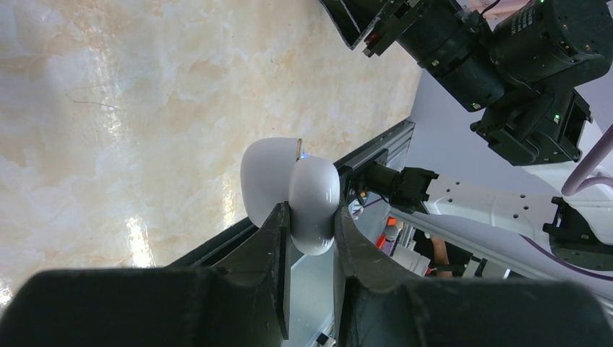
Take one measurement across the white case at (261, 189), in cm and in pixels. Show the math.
True size ≈ 4.3 cm
Opposite edges: (253, 222), (276, 137)
Size in pixels = √((276 − 253)² + (222 − 137)²) = 88 px
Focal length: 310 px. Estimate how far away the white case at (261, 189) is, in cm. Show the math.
Depth = focal length × true size / size in pixels = 310 × 4.3 / 88 = 15.1 cm
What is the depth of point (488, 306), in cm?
3.1
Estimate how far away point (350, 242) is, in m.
0.10
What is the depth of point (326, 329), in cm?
89.7
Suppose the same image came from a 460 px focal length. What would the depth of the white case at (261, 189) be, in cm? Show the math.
Depth = focal length × true size / size in pixels = 460 × 4.3 / 88 = 22.5 cm
